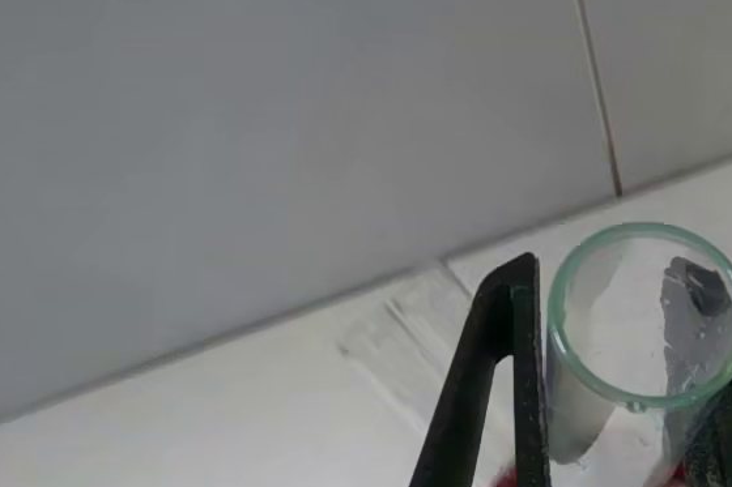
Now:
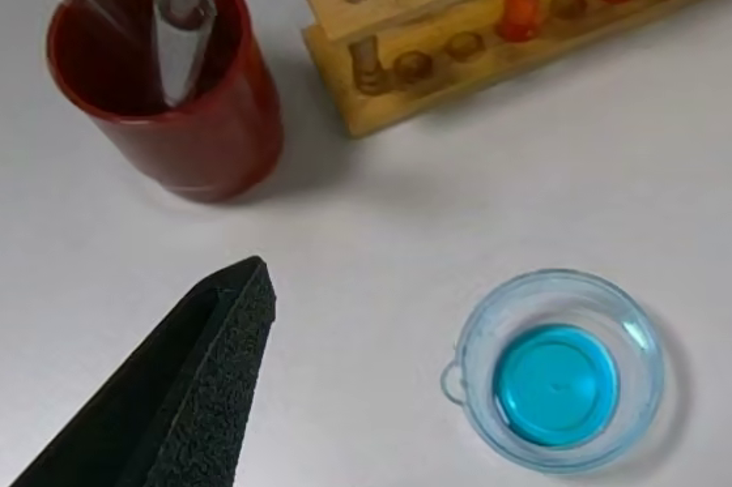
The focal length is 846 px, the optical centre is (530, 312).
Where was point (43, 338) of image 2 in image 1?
out of view
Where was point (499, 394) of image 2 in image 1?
out of view
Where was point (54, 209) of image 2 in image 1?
out of view
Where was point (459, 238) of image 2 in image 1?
out of view
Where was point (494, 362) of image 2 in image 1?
out of view
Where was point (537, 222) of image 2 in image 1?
out of view
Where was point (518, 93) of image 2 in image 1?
out of view
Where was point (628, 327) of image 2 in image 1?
out of view
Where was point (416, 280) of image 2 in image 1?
out of view
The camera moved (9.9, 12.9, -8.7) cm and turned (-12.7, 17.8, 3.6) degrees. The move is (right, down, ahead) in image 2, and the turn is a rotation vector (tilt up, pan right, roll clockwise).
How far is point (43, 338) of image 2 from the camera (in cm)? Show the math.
Match in image 1: out of view, so can't triangulate
Depth ≈ 39.5 cm
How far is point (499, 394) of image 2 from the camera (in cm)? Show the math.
Match in image 1: out of view, so can't triangulate
Depth ≈ 39.4 cm
